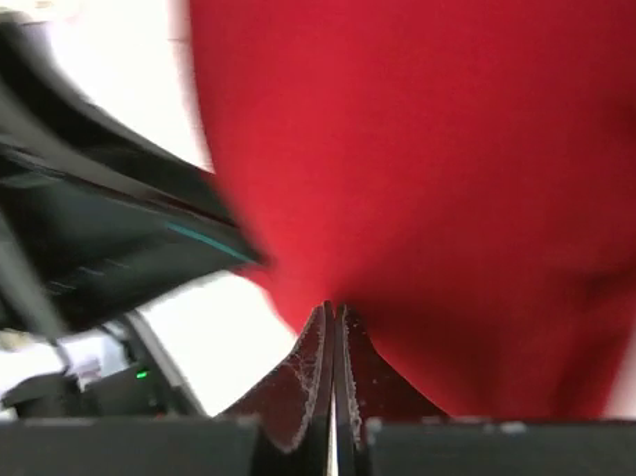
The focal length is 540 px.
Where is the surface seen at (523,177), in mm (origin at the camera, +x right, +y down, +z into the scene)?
(52, -15, 135)

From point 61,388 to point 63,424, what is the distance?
563 mm

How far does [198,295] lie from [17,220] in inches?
9.60

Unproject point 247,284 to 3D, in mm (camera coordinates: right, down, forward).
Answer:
(-43, 28, 332)

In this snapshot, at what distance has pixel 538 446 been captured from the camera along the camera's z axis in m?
0.03

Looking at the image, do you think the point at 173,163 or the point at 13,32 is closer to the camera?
the point at 13,32

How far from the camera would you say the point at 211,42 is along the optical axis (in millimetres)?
189

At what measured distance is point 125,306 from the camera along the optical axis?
0.21 meters

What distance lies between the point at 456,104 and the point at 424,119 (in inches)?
0.40

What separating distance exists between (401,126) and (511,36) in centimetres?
3.8

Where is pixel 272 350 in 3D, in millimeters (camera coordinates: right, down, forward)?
(-27, 68, 328)

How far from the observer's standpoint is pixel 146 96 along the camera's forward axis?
0.40 metres

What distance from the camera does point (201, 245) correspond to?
0.21 meters

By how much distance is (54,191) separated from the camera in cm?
18.0

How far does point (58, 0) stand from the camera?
0.43 m

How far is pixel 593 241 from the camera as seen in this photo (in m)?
0.13

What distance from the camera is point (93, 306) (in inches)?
7.99

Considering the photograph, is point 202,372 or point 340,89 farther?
point 202,372

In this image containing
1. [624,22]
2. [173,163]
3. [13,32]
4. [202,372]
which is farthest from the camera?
[202,372]

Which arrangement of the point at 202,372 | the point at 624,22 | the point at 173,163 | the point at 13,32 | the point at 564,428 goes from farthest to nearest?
the point at 202,372 > the point at 173,163 > the point at 13,32 > the point at 624,22 > the point at 564,428

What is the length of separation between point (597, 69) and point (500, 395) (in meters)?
0.09

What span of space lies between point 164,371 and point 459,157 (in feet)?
1.61

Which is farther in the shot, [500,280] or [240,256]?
[240,256]
